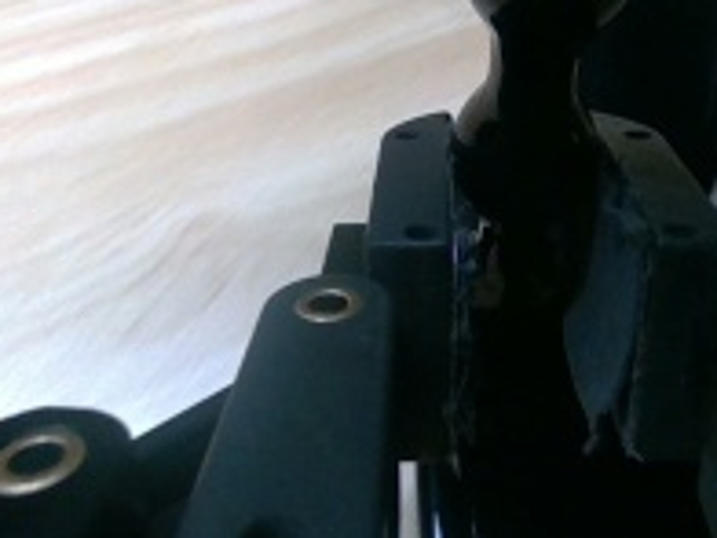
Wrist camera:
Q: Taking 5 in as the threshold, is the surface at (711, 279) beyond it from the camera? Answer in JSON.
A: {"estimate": false}
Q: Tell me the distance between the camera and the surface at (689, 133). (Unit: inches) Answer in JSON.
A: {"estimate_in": 5.7}
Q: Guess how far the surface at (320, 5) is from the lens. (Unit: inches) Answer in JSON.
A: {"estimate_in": 7.2}
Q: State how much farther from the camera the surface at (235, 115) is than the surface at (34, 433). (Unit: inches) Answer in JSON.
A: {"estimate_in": 3.9}
